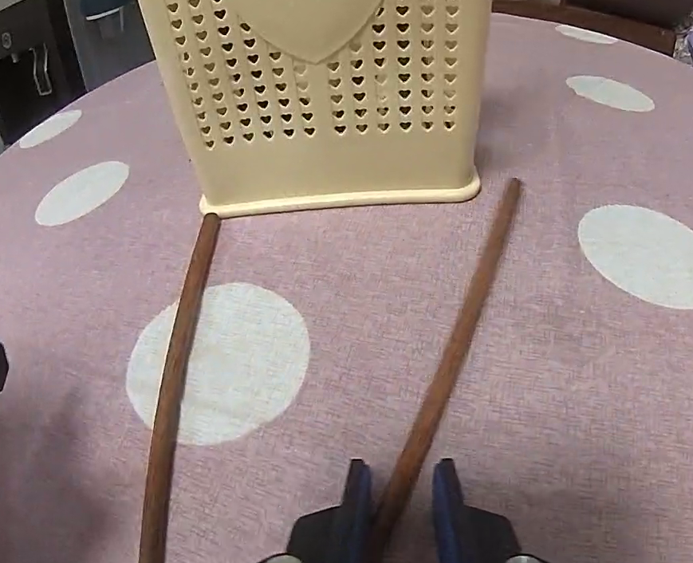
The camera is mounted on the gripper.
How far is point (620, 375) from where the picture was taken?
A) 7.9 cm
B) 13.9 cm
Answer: B
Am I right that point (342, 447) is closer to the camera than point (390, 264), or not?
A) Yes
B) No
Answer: A
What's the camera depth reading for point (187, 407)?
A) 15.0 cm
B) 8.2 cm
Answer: A
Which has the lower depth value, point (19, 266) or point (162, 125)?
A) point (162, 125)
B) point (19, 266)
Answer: B
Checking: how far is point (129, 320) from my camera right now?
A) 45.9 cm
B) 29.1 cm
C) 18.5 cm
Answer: C
